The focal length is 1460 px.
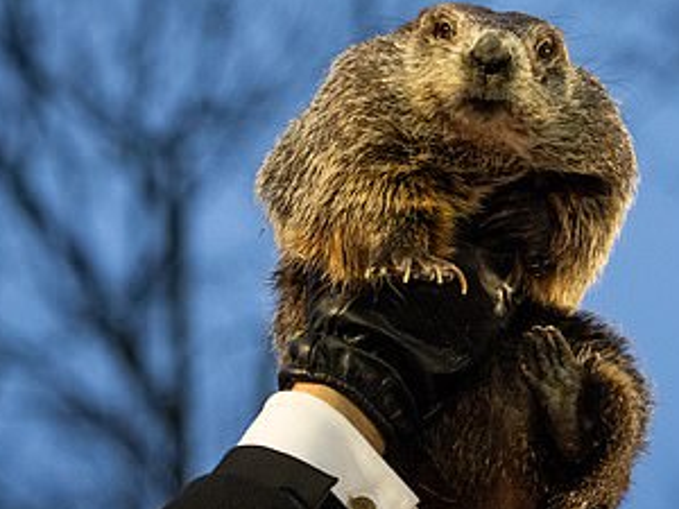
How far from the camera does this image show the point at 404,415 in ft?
7.95

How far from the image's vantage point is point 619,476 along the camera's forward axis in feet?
8.13

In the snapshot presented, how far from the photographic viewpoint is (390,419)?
2411 mm

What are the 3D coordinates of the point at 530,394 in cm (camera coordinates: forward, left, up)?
(246, -32, -24)

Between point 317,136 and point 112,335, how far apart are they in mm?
4135

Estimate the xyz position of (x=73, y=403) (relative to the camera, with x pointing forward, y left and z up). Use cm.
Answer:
(659, 117, -66)

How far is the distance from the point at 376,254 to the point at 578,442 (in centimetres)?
47

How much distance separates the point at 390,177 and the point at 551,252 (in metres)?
0.32

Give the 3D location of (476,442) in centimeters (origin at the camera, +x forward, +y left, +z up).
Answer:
(245, -23, -32)

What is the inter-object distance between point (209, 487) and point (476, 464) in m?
0.45

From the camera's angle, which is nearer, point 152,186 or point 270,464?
point 270,464

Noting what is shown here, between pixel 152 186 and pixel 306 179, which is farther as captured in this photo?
pixel 152 186

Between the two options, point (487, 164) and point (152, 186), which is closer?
point (487, 164)

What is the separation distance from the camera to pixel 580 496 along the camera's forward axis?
8.05 ft

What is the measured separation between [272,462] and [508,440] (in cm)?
40

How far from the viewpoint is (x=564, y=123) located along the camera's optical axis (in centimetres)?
260

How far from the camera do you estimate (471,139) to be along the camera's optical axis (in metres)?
2.57

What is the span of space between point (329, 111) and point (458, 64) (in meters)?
0.29

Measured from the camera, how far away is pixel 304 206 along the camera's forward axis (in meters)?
2.61

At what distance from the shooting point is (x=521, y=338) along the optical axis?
251 centimetres

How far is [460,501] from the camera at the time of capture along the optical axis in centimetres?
246
